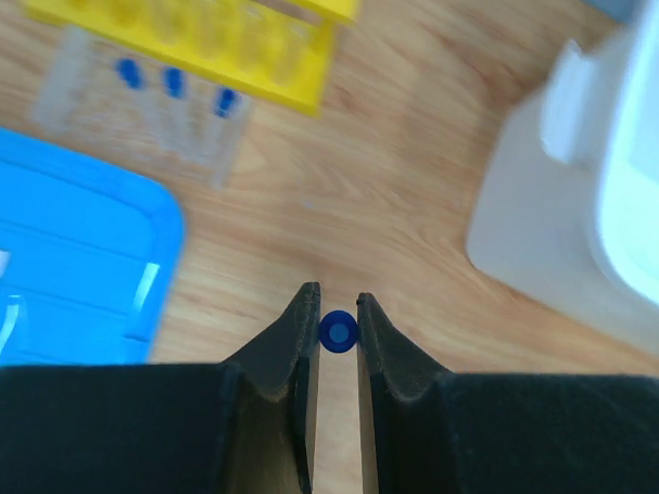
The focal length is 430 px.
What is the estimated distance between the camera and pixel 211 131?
35.5cm

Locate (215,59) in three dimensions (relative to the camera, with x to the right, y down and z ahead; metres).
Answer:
(-0.094, -0.154, 0.349)

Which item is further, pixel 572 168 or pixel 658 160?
pixel 658 160

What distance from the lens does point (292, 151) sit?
373 mm

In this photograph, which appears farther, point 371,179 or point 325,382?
point 371,179

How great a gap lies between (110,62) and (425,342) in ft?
1.164

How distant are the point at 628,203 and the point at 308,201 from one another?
364 mm

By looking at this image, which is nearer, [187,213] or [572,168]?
[572,168]

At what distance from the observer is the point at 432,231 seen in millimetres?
399

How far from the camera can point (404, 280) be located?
387 millimetres

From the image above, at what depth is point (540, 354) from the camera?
1.363 feet

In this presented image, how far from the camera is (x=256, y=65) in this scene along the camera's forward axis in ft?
1.174

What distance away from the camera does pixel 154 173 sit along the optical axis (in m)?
0.341

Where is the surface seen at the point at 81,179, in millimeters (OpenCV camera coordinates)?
(-185, -50, 320)

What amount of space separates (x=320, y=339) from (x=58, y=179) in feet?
0.934

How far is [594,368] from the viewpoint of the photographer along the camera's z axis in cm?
43.1

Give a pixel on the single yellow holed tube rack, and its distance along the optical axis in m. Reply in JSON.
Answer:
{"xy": [206, 27], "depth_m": 0.304}

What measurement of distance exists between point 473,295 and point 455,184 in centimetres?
11.0
